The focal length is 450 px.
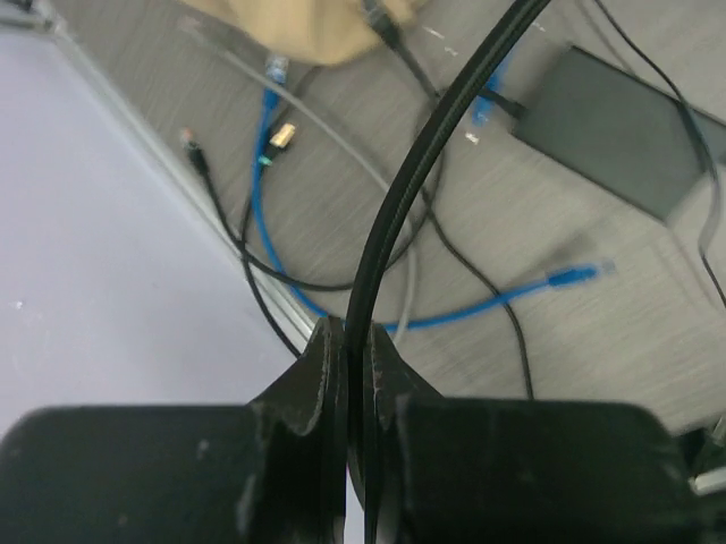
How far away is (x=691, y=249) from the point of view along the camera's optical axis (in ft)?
0.930

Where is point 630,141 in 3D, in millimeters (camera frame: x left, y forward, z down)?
(-166, 275, -83)

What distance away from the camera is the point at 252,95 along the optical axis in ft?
1.222

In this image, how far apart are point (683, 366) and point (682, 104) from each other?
17.5 cm

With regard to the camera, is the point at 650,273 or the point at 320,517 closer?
the point at 320,517

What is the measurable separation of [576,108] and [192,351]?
13.96 inches

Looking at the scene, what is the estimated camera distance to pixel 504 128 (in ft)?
0.997

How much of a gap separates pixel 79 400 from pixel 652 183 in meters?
0.412

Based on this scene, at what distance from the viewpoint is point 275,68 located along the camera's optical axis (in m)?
0.354

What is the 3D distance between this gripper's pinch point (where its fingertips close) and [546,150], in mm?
216

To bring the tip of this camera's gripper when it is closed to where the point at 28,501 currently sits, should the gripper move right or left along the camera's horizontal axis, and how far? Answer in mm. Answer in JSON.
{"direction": "left", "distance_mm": 19}

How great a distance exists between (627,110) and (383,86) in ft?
0.532

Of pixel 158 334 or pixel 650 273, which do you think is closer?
pixel 650 273

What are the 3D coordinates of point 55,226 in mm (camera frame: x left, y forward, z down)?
(261, 372, -41)

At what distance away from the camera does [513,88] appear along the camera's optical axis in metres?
0.294

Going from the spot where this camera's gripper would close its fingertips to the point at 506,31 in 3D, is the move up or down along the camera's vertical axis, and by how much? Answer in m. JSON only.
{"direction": "up", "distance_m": 0.077}

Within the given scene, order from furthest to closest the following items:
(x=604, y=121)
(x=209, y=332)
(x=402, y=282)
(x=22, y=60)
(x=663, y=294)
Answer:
1. (x=22, y=60)
2. (x=209, y=332)
3. (x=402, y=282)
4. (x=663, y=294)
5. (x=604, y=121)

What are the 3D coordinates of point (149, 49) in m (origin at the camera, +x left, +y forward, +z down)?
(0.195, 0.399, -0.204)

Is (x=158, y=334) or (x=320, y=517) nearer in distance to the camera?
(x=320, y=517)

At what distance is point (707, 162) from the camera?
0.264 metres

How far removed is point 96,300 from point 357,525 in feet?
0.991

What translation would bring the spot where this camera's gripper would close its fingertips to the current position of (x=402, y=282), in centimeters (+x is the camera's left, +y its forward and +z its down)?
(-3.5, 22.3, -1.1)

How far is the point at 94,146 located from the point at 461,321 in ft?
1.303

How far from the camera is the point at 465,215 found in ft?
1.092

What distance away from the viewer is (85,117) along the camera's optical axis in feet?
1.500

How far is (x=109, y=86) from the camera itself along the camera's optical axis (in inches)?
17.17

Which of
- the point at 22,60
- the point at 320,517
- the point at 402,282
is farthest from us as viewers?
the point at 22,60
